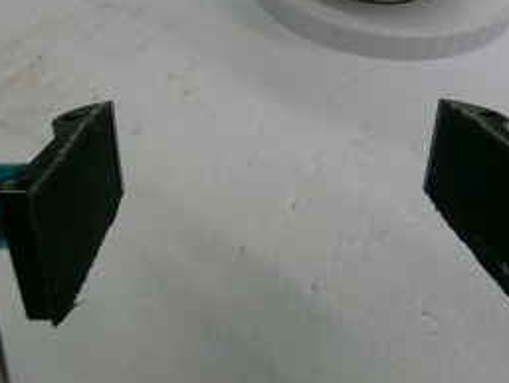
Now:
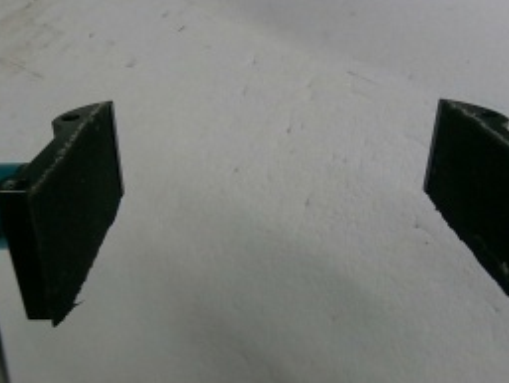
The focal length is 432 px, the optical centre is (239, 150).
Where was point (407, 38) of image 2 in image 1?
[409, 107]
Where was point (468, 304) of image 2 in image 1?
out of view
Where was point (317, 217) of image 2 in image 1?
[325, 303]
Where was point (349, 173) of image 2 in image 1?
[356, 255]
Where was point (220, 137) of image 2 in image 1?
[226, 213]
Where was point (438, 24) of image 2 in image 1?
[440, 92]
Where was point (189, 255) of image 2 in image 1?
[195, 344]
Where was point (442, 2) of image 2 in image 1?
[443, 68]
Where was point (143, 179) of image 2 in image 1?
[149, 259]
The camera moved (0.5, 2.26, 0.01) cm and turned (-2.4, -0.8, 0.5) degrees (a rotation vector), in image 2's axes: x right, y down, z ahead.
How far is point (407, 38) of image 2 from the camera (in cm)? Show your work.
In image 1: (409, 107)
Lens distortion: small
Without the rotation = (409, 107) rotated by (2.4, 0.8, -0.5) degrees = (416, 87)
Parallax in y = 87 - 38 = 49 px
Pixels from centre = 87 - 150 = -63 px
Depth = (focal length × move down - pixels from centre × move ahead) / parallax = (432 × 2.26 - (-63) × 0.01) / 49 = (976.32 - (-0.63)) / 49 = 976.95 / 49 = 19.9 cm
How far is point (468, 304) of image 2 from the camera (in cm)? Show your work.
In image 1: out of view, so can't triangulate
Estimated depth ≈ 12.8 cm
